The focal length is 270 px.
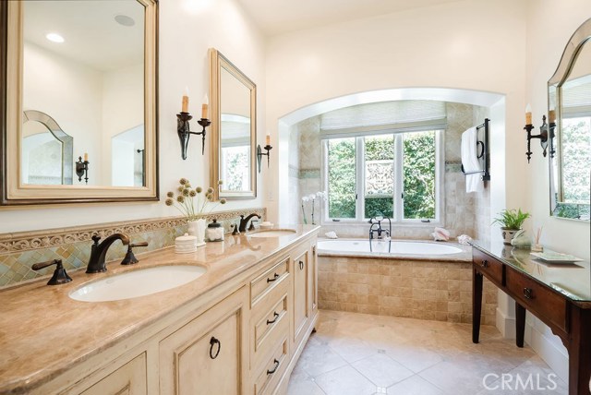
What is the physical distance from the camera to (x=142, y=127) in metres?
1.32

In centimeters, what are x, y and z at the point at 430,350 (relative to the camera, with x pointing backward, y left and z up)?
(-205, -104, -118)

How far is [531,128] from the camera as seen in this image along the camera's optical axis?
1.90 m

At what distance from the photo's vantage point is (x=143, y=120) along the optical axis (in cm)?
132

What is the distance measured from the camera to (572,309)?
105cm

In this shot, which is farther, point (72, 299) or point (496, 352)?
point (496, 352)

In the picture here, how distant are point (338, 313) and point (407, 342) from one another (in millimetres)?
724

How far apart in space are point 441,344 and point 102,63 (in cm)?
283

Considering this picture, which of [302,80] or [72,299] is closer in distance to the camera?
[72,299]

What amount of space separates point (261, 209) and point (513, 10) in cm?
277

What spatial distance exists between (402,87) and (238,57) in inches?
59.0

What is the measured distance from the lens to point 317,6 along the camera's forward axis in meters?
2.39

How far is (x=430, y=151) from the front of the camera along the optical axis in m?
3.87

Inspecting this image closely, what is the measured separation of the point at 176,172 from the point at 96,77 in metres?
0.59

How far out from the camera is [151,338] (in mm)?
650

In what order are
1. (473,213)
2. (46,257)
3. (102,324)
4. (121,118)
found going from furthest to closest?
(473,213) > (121,118) > (46,257) > (102,324)

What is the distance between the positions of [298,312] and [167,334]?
1.30m

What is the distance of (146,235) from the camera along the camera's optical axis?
1319 mm

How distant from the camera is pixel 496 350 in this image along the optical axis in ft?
6.74

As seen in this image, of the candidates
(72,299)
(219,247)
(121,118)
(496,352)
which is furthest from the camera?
(496,352)

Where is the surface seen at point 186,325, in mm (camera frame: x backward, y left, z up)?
(-769, 314, -370)

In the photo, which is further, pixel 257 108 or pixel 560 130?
pixel 257 108

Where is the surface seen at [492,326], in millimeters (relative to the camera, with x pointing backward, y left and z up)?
(-2396, -1778, -1162)
